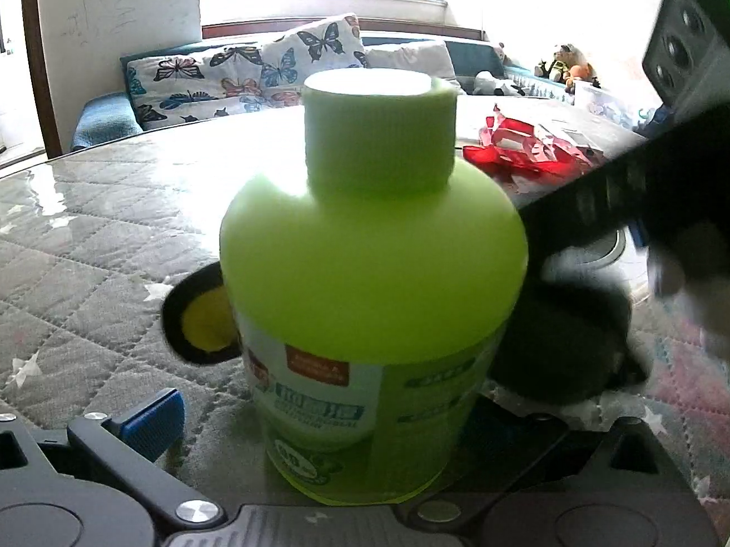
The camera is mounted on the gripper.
A gripper closing on the lime-green bottle seen at (373, 278) needs an opening of about 64 mm.
